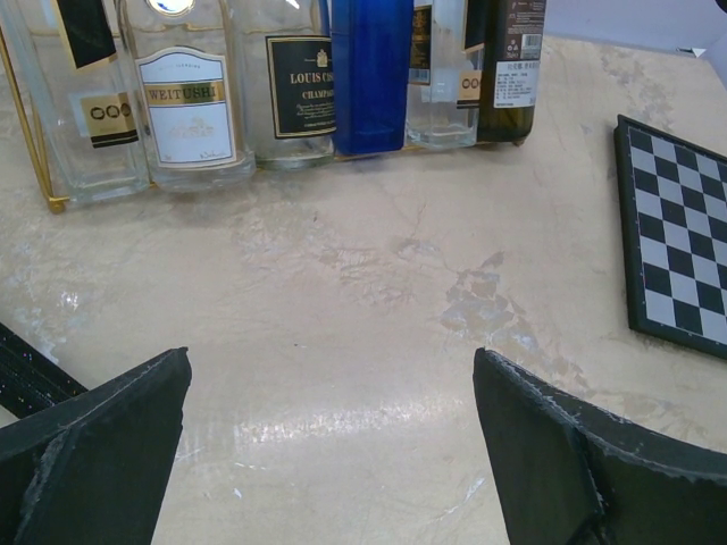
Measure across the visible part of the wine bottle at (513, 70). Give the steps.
Real span: about 6.0 cm
Edge pixels: (484, 68), (539, 73)
Span in the image = sqrt((539 - 484)^2 + (73 - 68)^2) = 55 px
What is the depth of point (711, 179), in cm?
64.7
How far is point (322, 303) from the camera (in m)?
0.441
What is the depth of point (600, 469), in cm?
7.3
